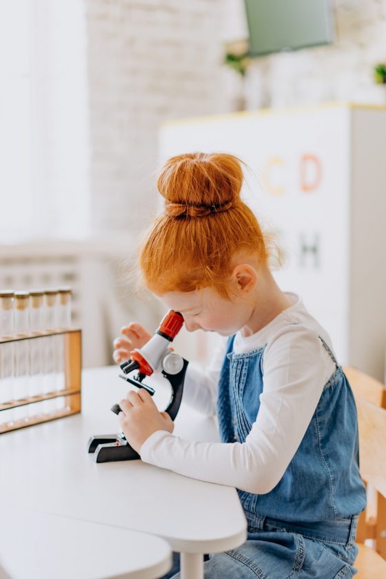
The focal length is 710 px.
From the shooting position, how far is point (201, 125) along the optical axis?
137 inches

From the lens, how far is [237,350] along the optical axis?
53.8 inches

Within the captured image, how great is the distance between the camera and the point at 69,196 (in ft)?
12.9

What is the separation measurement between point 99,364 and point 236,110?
1680 mm

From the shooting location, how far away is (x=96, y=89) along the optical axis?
3.85 metres

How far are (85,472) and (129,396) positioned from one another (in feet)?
0.51

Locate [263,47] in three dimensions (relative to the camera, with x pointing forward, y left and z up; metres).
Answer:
(3.72, -0.37, 1.26)

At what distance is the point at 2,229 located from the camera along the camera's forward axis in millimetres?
3777

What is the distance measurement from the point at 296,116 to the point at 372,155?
0.37m

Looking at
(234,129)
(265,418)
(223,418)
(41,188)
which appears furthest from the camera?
(41,188)

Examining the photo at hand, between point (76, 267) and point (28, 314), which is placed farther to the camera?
point (76, 267)

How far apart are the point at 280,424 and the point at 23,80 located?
3.22 meters

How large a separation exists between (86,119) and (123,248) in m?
0.72

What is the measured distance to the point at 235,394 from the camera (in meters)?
1.35

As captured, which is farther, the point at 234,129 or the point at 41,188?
the point at 41,188

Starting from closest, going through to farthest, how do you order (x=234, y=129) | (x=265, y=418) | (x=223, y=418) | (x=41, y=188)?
(x=265, y=418)
(x=223, y=418)
(x=234, y=129)
(x=41, y=188)

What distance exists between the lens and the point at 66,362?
142 cm

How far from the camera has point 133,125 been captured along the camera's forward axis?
13.1ft

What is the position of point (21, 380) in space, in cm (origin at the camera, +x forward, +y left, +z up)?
(131, 31, -17)

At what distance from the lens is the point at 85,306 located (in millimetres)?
3729

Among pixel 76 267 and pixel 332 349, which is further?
pixel 76 267

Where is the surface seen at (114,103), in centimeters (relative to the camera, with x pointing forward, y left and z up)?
(392, 43, 102)

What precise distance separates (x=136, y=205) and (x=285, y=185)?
1173 mm
